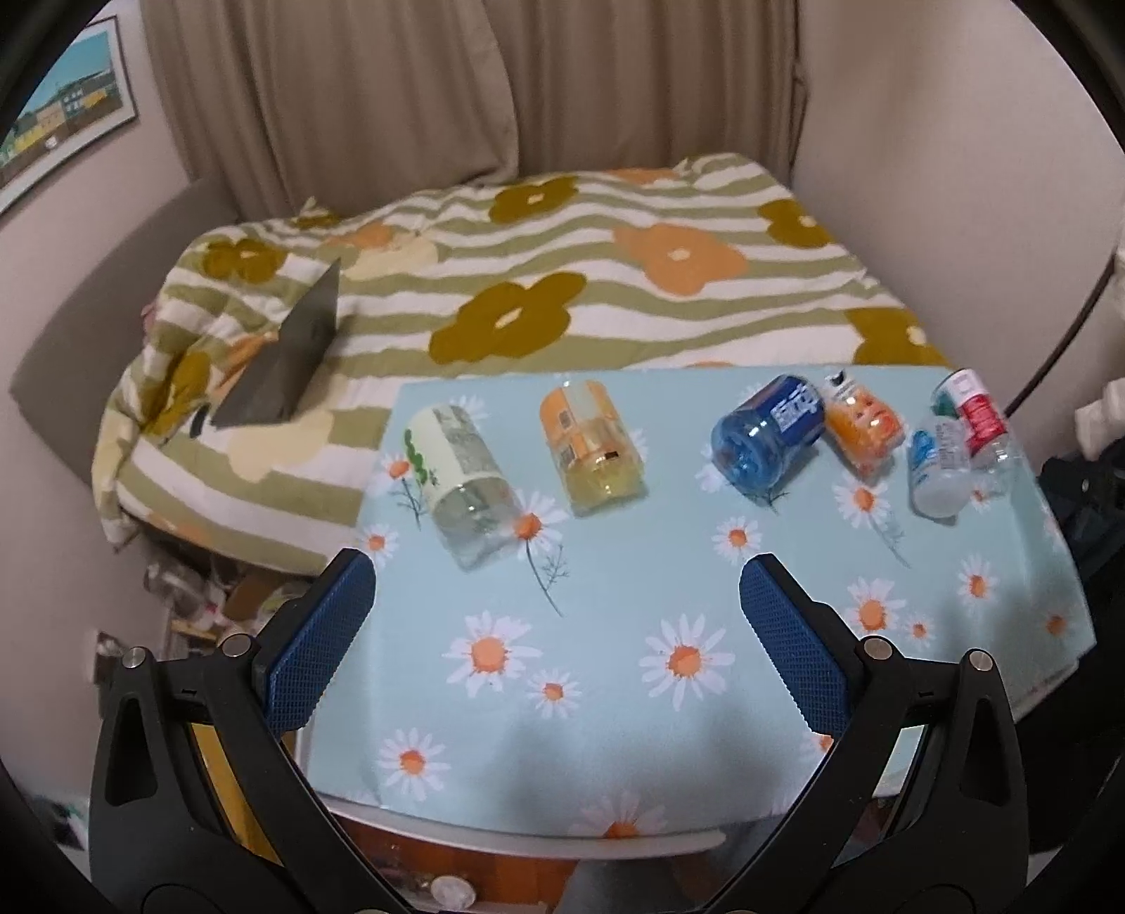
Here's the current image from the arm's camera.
**Question:** If the yellow cup seen at 595,447 had been mistakenly moved to exactly where the half-open laptop is, which way would it need to go back in the image, right or left?
**Answer:** right

**Question:** If the robot visits the half-open laptop first and then the yellow cup seen at 595,447, which way does it travel between them, right or left?
**Answer:** right

**Question:** If the blue cup seen at 767,436 were pushed toward the left edge of the photo, would it get horizontally farther from the green-label cup seen at 458,479?
**Answer:** no

**Question:** Camera's view: is rightward or leftward the way to push the green-label cup seen at 458,479 so it ends up touching the orange cup seen at 862,426?
**Answer:** rightward

**Question:** If the camera were focused on the half-open laptop, would switching to the yellow cup seen at 595,447 mean focusing farther away?
**Answer:** no

**Question:** With a depth crop keeping only points closer than some threshold, which of the half-open laptop or the blue cup seen at 767,436 could be kept while the other is removed?
**Answer:** the blue cup

